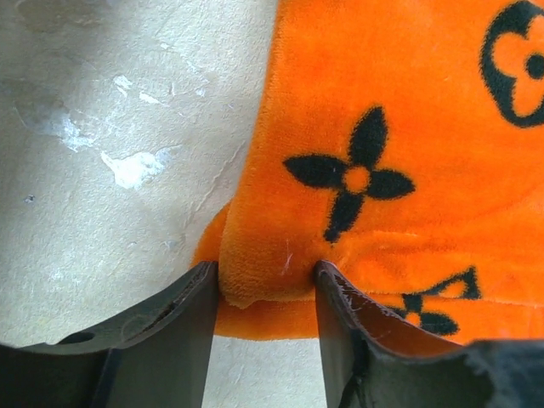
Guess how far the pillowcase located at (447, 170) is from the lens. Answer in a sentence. The distance from the camera to the pillowcase located at (447, 170) is 166 millimeters.
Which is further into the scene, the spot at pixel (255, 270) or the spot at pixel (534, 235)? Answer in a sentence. Of the spot at pixel (255, 270) and the spot at pixel (534, 235), the one farther from the camera is the spot at pixel (534, 235).
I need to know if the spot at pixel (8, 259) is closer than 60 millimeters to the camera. Nope
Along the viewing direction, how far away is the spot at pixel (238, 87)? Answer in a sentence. The spot at pixel (238, 87) lies at roughly 155 millimeters from the camera.
